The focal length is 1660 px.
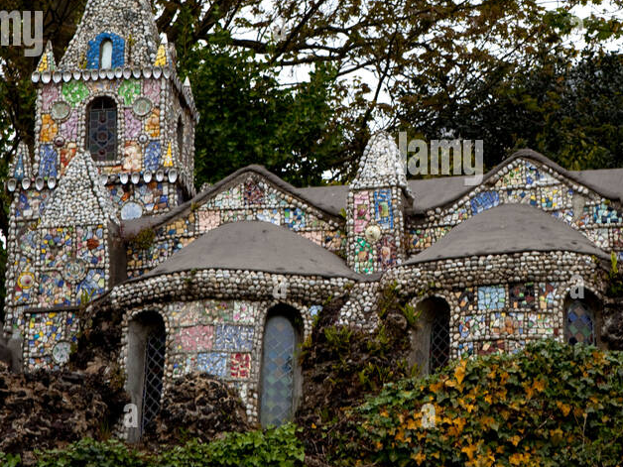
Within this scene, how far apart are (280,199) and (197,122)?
867 cm

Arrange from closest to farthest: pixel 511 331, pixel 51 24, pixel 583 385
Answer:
pixel 583 385, pixel 511 331, pixel 51 24

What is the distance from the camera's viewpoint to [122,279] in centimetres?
3035

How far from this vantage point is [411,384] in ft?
75.2

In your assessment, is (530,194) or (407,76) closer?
(530,194)

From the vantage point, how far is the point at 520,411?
21762mm

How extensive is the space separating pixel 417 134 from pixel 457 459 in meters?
19.8

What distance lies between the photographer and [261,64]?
40.2 metres

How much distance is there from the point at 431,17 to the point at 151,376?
16.5 meters

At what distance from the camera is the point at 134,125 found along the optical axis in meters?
32.5

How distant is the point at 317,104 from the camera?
39.9 metres

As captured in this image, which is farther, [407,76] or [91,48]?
[407,76]

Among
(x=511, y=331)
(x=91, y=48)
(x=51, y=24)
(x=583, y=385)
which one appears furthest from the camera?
(x=51, y=24)

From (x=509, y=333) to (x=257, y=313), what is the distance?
432cm

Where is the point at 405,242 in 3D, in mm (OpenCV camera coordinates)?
(1669, 160, 29526)

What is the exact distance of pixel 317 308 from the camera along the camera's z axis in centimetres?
2821

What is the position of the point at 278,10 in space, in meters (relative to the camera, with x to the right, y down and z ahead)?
(-0.85, -5.75, 42.83)

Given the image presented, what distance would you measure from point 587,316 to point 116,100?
10933mm

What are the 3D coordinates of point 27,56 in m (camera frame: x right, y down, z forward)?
(-6.50, -4.08, 38.53)

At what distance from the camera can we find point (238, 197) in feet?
101

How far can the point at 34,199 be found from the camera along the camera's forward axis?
105 ft

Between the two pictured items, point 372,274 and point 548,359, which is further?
point 372,274

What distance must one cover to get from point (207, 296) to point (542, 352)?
744cm
